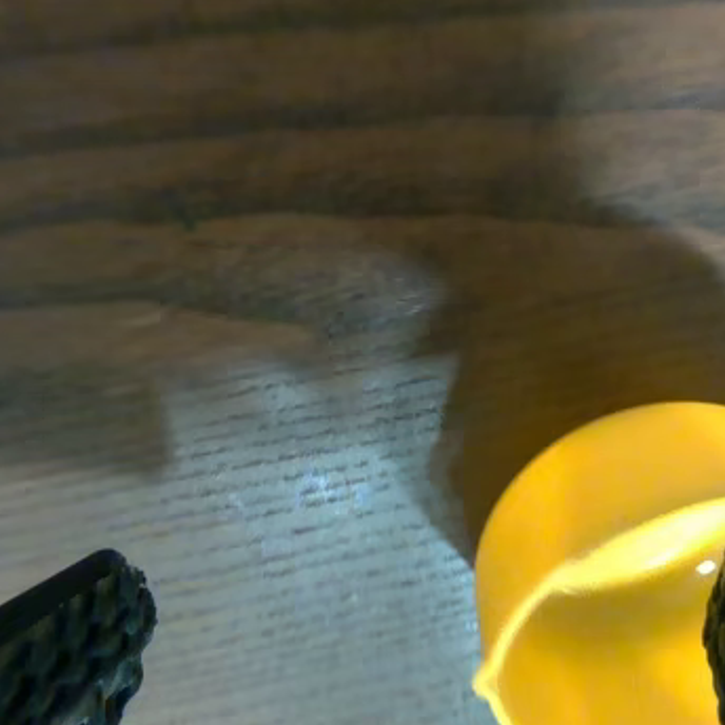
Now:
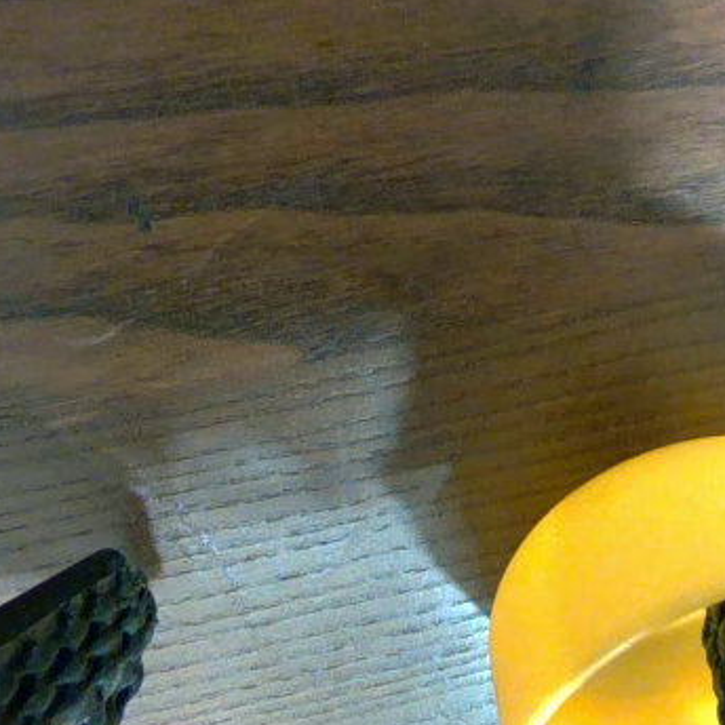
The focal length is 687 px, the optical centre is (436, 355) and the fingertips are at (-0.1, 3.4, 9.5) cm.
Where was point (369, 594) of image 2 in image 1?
[372, 548]
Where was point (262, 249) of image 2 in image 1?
[284, 246]
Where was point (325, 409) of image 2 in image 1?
[335, 382]
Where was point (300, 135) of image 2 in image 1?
[315, 153]
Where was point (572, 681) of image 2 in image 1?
[536, 598]
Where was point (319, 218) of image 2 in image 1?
[330, 220]
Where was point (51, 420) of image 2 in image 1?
[107, 389]
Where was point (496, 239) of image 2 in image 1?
[477, 238]
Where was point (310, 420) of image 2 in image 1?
[323, 391]
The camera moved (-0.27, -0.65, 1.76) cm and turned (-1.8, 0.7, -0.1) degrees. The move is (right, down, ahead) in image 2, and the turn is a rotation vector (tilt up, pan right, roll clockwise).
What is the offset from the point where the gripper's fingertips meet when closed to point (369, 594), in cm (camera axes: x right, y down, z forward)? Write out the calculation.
In image 1: (372, 548)
Lens distortion: small
With the camera's turn undone = (372, 548) rotated by (1.8, -0.7, 0.1) degrees = (364, 525)
Parallax in y = 525 - 594 = -69 px
Pixels from centre = 525 - 355 = 170 px
Depth = (focal length * move down - pixels from centre * move ahead) / parallax = (687 * (-0.65) - 170 * 1.76) / (-69) = (-446.55 - 299.2) / (-69) = -745.75 / (-69) = 10.8 cm
Right of the camera = (x - centre x) * depth / focal length = (369 - 436) * 10.8 / 687 = -1.1 cm
Down from the camera = (y - centre y) * depth / focal length = (594 - 355) * 10.8 / 687 = 3.8 cm
Offset = (right, down, depth) - fingertips = (-1.1, 3.8, 10.8) - (-0.1, 3.4, 9.5) = (-1.0, 0.4, 1.3) cm
Between the fingers? maybe
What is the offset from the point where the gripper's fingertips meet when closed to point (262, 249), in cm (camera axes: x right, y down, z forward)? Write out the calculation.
In image 1: (284, 246)
Lens distortion: small
With the camera's turn undone = (284, 246) rotated by (1.8, -0.7, 0.1) degrees = (275, 223)
Parallax in y = 223 - 249 = -26 px
Pixels from centre = 223 - 355 = -132 px
Depth = (focal length * move down - pixels from centre * move ahead) / parallax = (687 * (-0.65) - (-132) * 1.76) / (-26) = (-446.55 - (-232.32)) / (-26) = -214.23 / (-26) = 8.2 cm
Right of the camera = (x - centre x) * depth / focal length = (262 - 436) * 8.2 / 687 = -2.1 cm
Down from the camera = (y - centre y) * depth / focal length = (249 - 355) * 8.2 / 687 = -1.3 cm
Offset = (right, down, depth) - fingertips = (-2.1, -1.3, 8.2) - (-0.1, 3.4, 9.5) = (-2.0, -4.7, -1.3) cm
Between the fingers? no
